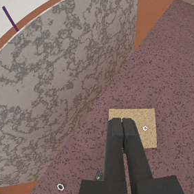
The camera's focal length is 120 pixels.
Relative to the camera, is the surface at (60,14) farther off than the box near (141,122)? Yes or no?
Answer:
yes
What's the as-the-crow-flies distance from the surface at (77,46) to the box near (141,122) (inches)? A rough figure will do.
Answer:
It's about 23 in.
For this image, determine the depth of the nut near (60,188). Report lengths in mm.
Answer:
The nut near (60,188) sits about 271 mm away.
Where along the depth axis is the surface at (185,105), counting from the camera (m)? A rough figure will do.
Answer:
It's 0.30 m away.
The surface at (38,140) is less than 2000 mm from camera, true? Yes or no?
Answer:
yes
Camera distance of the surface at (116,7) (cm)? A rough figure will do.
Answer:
Roughly 72 cm from the viewpoint.
